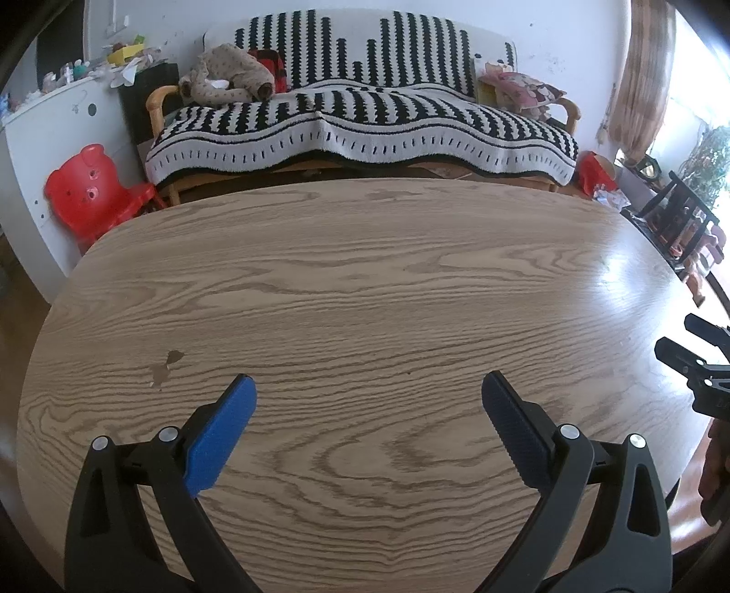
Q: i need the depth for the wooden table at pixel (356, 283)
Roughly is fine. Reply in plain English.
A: Maybe 26 cm.
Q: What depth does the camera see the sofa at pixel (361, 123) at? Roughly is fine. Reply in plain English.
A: Roughly 72 cm.
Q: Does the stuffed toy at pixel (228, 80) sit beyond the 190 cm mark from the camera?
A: no
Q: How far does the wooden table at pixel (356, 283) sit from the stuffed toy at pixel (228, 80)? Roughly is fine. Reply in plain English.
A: 111 cm or so.
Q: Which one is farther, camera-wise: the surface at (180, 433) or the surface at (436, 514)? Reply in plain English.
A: The surface at (436, 514), it's more distant.
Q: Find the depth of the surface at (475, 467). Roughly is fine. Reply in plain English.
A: The depth is 15 cm.
